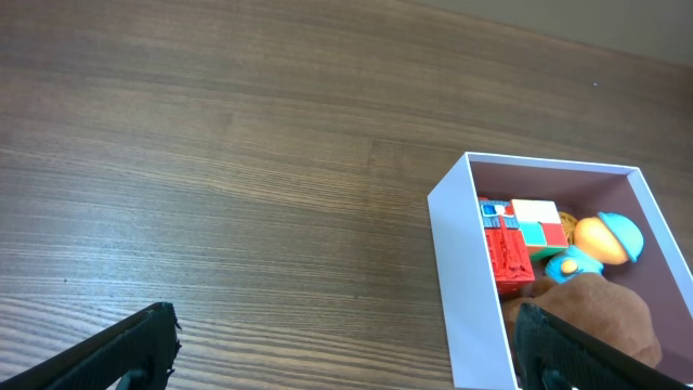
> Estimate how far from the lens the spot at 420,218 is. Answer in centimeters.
about 37.9 centimeters
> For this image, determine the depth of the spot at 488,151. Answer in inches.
about 17.3 inches
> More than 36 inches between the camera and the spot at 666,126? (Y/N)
N
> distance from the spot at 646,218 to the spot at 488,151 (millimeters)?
about 171 millimeters
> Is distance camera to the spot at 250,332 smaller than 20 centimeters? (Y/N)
N
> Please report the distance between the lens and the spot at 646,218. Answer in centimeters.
about 33.1 centimeters
